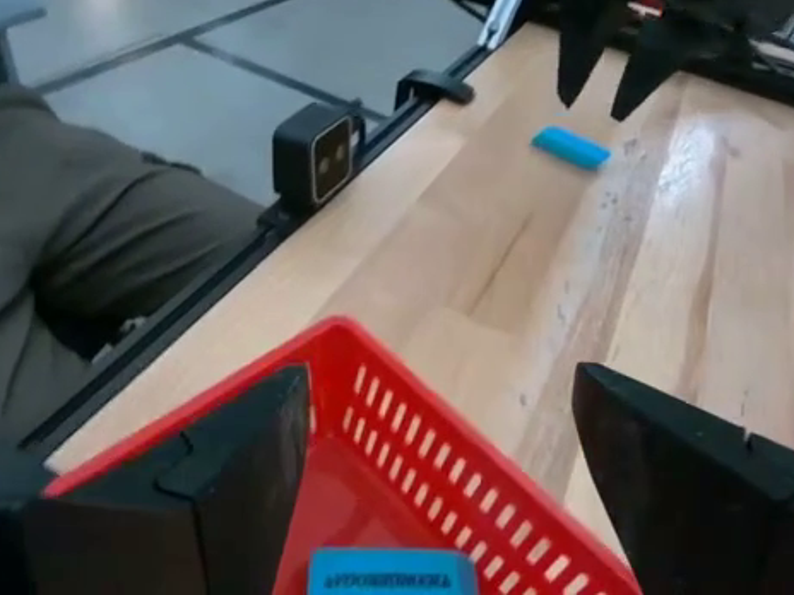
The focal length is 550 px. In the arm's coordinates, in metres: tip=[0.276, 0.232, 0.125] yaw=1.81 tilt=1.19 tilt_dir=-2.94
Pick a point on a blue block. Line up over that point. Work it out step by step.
Blue block: pixel (348, 570)
Spot straight below the gripper: (393, 575)
Error right in the image ≈ -0.014 m
Error up in the image ≈ 0.002 m
Image right, in the arm's axes = (cos(yaw), sin(yaw)) = (cos(1.81), sin(1.81)) = (-0.237, 0.972)
Image up, in the arm's axes = (-sin(yaw), cos(yaw)) = (-0.972, -0.237)
Move = error right × image right + error up × image up = -0.014 × (-0.237, 0.972) + 0.002 × (-0.972, -0.237) = (0.001, -0.014) m
Goal = tip + move = (0.276, 0.232) + (0.001, -0.014) = (0.277, 0.218) m
Distance to move = √(0.001² + (-0.014)²) = 0.014 m
Lined up already (within 0.02 m)? 0.014 < 0.02, so yes
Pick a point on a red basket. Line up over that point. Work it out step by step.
Red basket: pixel (409, 484)
Spot straight below the gripper: (393, 575)
Error right in the image ≈ 0.008 m
Error up in the image ≈ 0.037 m
Image right, in the arm's axes = (cos(yaw), sin(yaw)) = (cos(1.81), sin(1.81)) = (-0.237, 0.972)
Image up, in the arm's axes = (-sin(yaw), cos(yaw)) = (-0.972, -0.237)
Move = error right × image right + error up × image up = 0.008 × (-0.237, 0.972) + 0.037 × (-0.972, -0.237) = (-0.038, -0.001) m
Goal = tip + move = (0.276, 0.232) + (-0.038, -0.001) = (0.238, 0.231) m
Distance to move = √((-0.038)² + (-0.001)²) = 0.038 m
Lined up already (within 0.02 m)? 0.038 ≥ 0.02, so no
